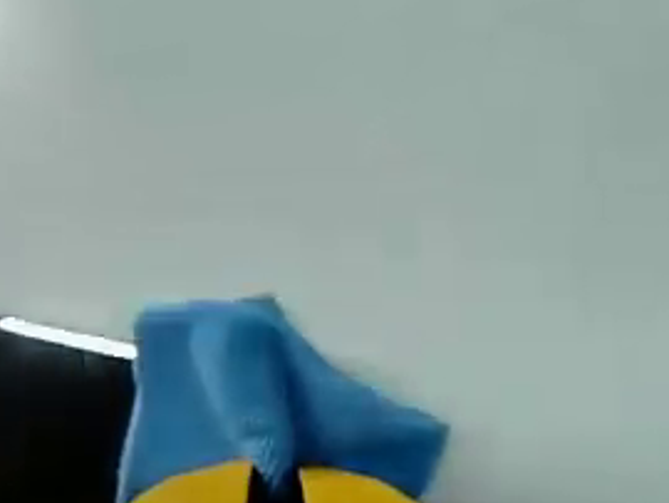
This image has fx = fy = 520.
Less than 7 centimetres from the camera: is that where the spot at (117, 328) is? Answer yes or no.
No
Less than 10 centimetres from the camera: is that where the spot at (447, 125) is? Answer yes or no.
No
Less than 8 centimetres from the camera: is that where the spot at (588, 442) is? Answer yes or no.
No
